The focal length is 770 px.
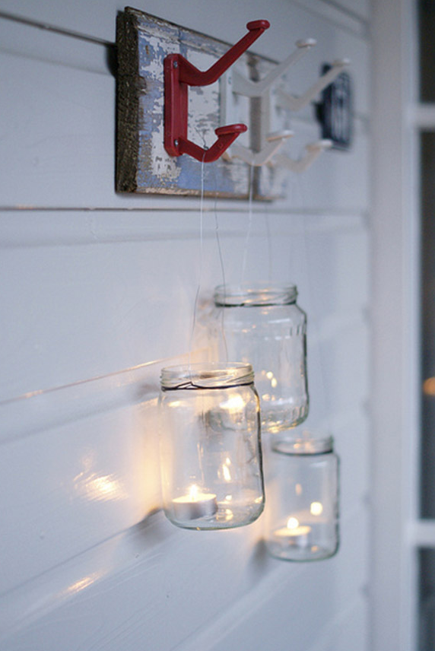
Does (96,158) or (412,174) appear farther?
(412,174)

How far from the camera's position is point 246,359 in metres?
1.00

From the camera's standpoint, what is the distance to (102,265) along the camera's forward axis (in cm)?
82

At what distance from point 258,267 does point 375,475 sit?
732 millimetres

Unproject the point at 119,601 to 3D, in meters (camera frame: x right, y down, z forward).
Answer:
(-0.11, 0.30, 0.86)

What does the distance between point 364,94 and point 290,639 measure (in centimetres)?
107

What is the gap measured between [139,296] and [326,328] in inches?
24.5

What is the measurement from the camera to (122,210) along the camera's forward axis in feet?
2.76

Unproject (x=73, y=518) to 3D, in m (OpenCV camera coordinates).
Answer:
(-0.14, 0.19, 0.78)

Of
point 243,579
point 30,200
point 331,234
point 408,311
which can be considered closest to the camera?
point 30,200

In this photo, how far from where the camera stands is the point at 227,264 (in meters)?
1.07

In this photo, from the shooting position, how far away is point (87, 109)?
30.5 inches

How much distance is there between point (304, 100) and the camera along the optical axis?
3.64ft

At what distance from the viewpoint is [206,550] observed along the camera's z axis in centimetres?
102

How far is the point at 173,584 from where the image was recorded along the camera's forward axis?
3.12 ft

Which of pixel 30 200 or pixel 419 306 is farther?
pixel 419 306

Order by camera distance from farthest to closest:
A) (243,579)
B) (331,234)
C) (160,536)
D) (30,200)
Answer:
1. (331,234)
2. (243,579)
3. (160,536)
4. (30,200)

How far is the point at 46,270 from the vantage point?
74cm

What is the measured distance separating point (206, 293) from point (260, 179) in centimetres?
21

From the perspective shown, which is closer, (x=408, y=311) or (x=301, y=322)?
(x=301, y=322)

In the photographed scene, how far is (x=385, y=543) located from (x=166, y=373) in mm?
1027

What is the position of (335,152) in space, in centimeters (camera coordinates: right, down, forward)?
(22, -33, 146)

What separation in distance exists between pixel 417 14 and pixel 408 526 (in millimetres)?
1130
